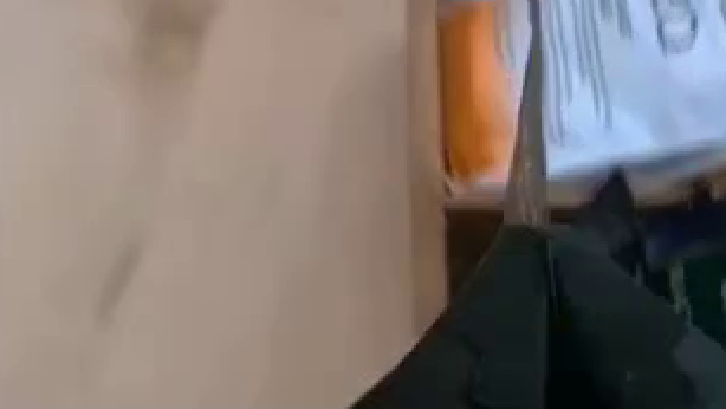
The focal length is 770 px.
Camera-wise, the spot at pixel (289, 360) or the spot at pixel (653, 223), which is closer?
=> The spot at pixel (653, 223)
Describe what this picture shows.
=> A blurry close-up shows a pale tan surface on the left, an orange item and a white item with dark printed marks at the top right, and a large dark shape at the bottom.
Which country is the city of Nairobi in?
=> Nairobi is in Kenya.
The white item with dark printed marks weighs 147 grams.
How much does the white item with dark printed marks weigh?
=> It weighs 147 grams.
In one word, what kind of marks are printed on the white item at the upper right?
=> Lines
Which is nearer to the camera, would you say: the spot at pixel (178, 365) or the spot at pixel (585, 65)?
=> The spot at pixel (585, 65)
How far away from the viewer does the point at (426, 10) sit? Round it.
=> Roughly 8 inches
From the camera, how far is the spot at pixel (450, 140)? Round it.
=> Roughly 8 inches
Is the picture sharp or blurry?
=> The picture is blurry, with soft edges and little fine detail.
